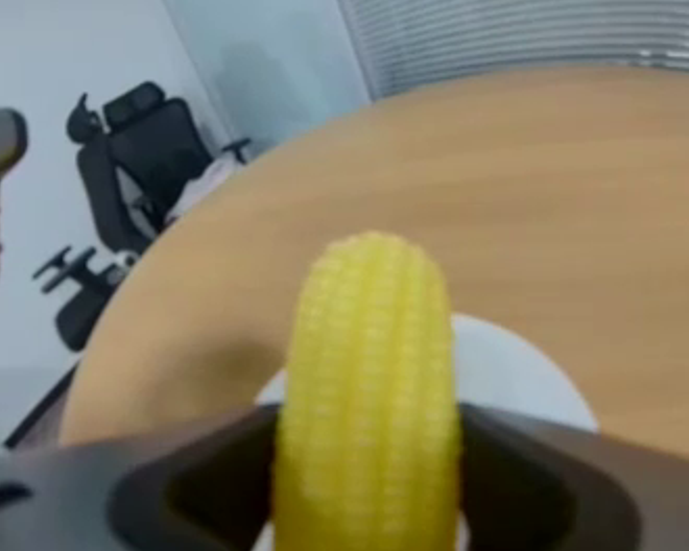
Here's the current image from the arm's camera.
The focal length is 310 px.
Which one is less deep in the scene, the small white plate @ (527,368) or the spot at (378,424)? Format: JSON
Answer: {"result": "spot at (378,424)"}
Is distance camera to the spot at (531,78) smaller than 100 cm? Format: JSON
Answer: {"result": true}
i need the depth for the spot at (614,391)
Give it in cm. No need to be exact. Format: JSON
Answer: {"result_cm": 10}
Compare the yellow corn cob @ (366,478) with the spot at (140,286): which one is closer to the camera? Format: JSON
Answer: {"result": "yellow corn cob @ (366,478)"}
